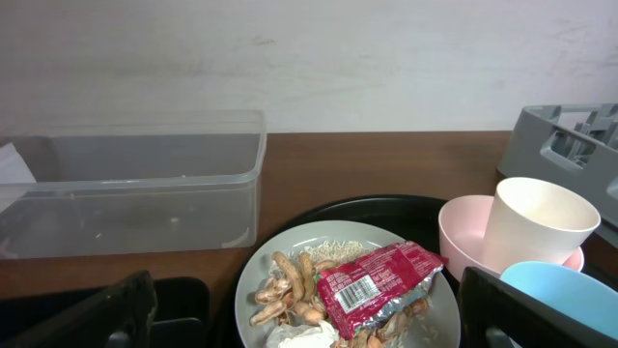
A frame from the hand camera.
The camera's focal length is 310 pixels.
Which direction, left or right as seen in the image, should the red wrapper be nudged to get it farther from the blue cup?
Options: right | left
left
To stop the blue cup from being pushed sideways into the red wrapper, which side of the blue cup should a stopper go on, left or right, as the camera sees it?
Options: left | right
left
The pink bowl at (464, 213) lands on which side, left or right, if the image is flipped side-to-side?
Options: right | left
left
